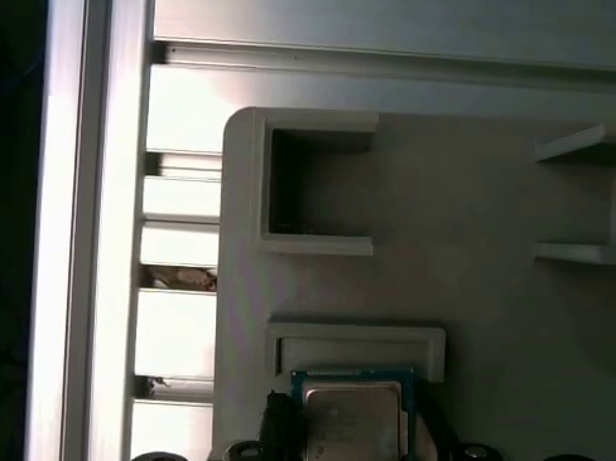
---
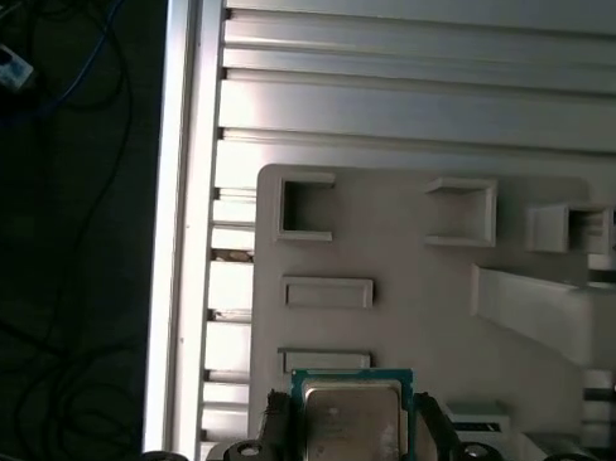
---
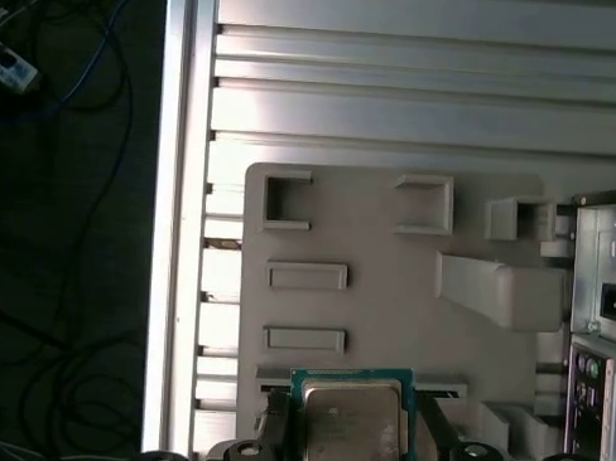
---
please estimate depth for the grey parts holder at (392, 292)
Roughly 36.1 centimetres from the viewpoint.
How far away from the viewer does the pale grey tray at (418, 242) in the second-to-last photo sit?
About 31.9 centimetres from the camera.
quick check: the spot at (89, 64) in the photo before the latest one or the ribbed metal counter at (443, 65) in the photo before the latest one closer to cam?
Closer: the ribbed metal counter at (443, 65) in the photo before the latest one
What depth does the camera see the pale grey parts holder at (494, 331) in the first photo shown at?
Looks like 16.9 centimetres.
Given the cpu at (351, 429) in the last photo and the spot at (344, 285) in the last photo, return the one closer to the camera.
That would be the cpu at (351, 429) in the last photo.
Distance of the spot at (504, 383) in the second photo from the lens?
I'd say 32.1 centimetres.
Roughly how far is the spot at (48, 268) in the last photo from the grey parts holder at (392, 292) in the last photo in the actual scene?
107.9 centimetres or so.
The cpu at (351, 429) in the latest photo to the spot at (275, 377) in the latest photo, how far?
About 20.2 centimetres apart.
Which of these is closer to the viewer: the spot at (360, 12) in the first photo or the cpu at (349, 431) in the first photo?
The cpu at (349, 431) in the first photo is closer to the camera.
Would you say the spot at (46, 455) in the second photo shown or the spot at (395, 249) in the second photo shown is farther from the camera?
The spot at (46, 455) in the second photo shown.
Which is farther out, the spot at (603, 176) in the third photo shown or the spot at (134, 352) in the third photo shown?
That would be the spot at (134, 352) in the third photo shown.
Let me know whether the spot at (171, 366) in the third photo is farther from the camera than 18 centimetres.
Yes.
